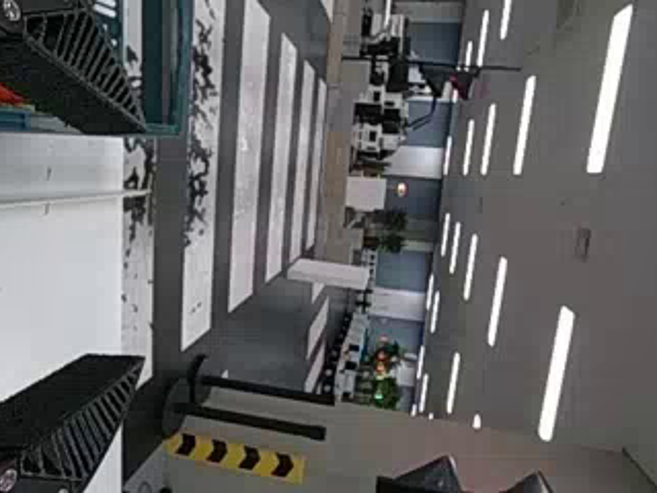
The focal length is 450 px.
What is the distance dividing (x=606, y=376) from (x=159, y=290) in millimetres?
3028

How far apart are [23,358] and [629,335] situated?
3.410 metres

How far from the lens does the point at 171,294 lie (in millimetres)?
2346

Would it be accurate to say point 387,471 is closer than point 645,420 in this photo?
Yes

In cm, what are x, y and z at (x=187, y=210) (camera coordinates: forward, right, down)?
(243.4, -78.3, -20.0)

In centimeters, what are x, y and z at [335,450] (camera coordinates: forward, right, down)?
(257.2, 3.9, 118.1)

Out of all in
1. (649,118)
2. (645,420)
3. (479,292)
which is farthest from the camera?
(479,292)

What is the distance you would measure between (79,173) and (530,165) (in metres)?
5.861

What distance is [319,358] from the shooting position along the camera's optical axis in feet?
27.546

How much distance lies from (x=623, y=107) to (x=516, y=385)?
10.119ft

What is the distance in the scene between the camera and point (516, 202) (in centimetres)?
602.7

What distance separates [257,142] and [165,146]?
1.416 metres

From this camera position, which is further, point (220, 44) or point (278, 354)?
point (278, 354)

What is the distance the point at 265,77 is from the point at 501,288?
14.238ft

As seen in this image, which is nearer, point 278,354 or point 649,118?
point 649,118

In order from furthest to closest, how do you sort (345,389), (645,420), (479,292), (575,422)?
(345,389) > (479,292) > (575,422) > (645,420)

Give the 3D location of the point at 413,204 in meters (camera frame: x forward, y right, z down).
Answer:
(14.483, 2.711, -1.353)

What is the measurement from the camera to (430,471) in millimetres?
1756

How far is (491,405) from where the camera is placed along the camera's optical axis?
19.570 feet

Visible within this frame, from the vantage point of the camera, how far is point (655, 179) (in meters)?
2.893

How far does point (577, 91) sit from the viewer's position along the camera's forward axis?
4362mm

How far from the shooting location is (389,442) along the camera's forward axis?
2.700m

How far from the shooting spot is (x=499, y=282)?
628.2cm
